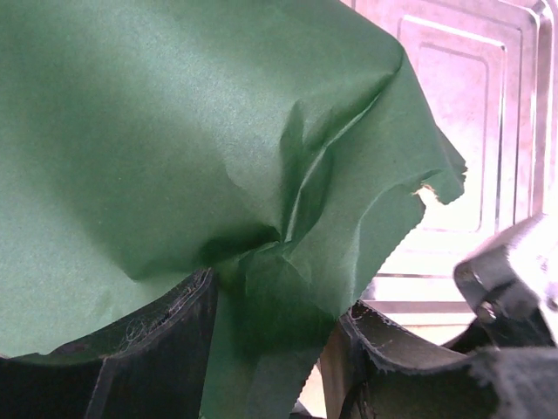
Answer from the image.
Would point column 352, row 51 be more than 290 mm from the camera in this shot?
No.
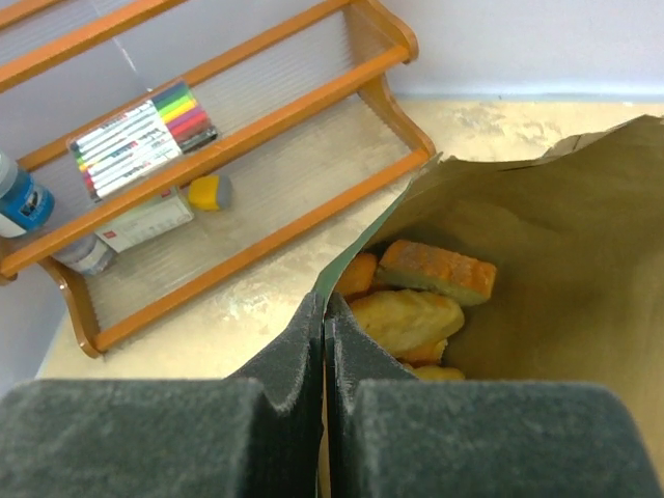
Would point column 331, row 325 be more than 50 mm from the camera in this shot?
Yes.
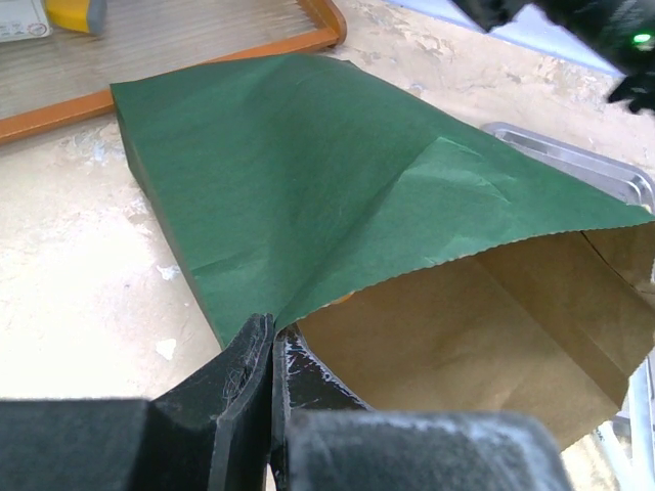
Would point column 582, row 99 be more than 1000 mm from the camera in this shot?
No.
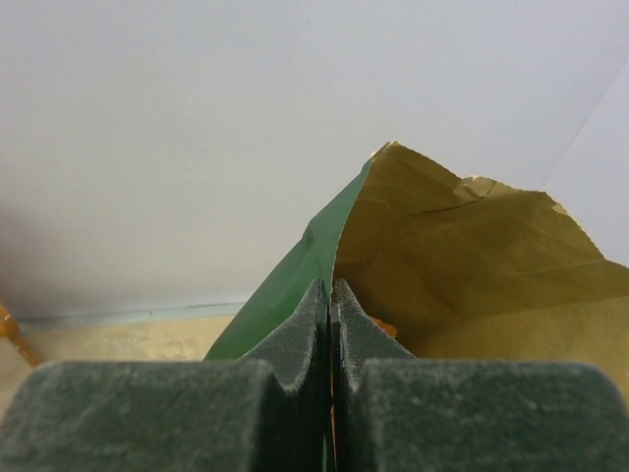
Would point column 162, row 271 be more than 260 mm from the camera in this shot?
Yes.
